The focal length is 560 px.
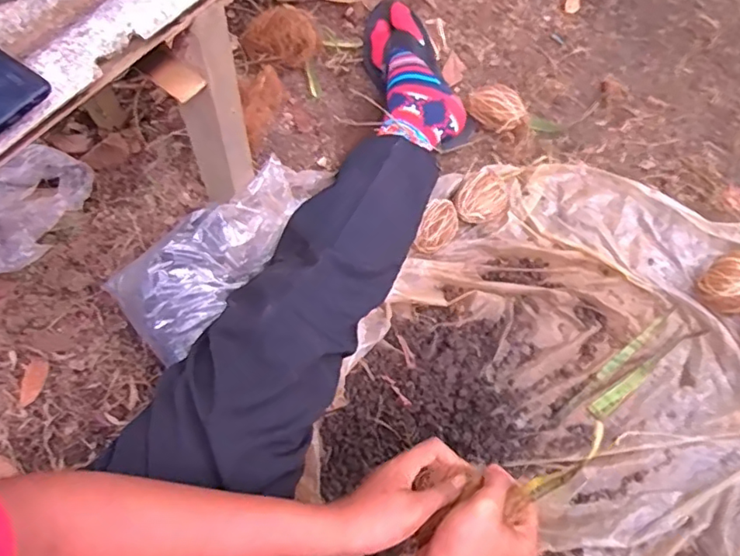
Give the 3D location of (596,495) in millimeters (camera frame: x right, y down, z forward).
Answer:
(269, 259, 709)

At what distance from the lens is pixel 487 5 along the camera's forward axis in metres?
1.085

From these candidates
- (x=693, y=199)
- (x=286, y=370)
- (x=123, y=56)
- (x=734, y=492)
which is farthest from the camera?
(x=693, y=199)

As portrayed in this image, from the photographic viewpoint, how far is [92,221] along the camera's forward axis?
0.878 meters

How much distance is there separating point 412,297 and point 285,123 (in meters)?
0.384

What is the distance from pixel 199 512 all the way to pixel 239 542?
0.043 metres

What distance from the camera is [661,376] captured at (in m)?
0.778

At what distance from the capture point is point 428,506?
53.3 cm

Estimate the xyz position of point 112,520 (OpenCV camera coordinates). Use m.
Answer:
(-0.201, 0.188, 0.431)

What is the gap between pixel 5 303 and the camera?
2.649 feet

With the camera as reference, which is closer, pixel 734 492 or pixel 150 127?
pixel 734 492

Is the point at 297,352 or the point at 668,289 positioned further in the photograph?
the point at 668,289

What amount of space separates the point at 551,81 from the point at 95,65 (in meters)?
0.792

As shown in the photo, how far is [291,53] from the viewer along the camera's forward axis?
93.3 cm

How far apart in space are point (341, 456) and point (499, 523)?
0.838 ft

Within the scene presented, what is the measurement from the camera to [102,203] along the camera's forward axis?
0.903m

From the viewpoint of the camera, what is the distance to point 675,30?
1067 millimetres

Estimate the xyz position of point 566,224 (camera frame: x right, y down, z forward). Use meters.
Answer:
(0.291, -0.081, 0.863)

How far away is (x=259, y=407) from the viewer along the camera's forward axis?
564 mm

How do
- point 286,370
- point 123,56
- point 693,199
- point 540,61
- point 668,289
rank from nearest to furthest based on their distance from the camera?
1. point 123,56
2. point 286,370
3. point 668,289
4. point 693,199
5. point 540,61

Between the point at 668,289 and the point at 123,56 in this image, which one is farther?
the point at 668,289

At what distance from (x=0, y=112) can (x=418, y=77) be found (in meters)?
0.629

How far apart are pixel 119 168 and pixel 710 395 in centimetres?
94.4
